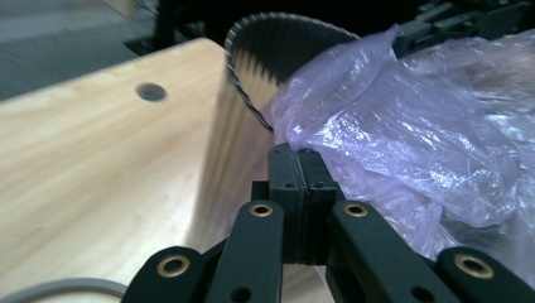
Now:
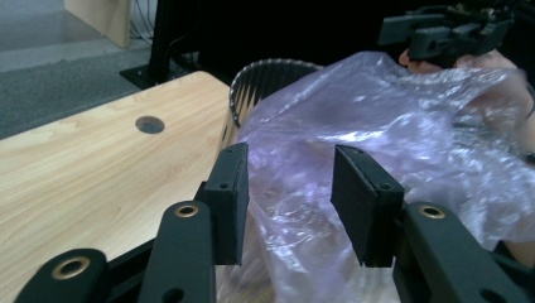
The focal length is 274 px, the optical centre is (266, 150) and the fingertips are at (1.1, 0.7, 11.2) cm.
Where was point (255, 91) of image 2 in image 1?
[254, 52]
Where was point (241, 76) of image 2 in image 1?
[237, 35]
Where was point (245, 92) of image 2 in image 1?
[243, 54]
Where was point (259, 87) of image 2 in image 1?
[258, 47]
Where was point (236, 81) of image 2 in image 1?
[231, 40]
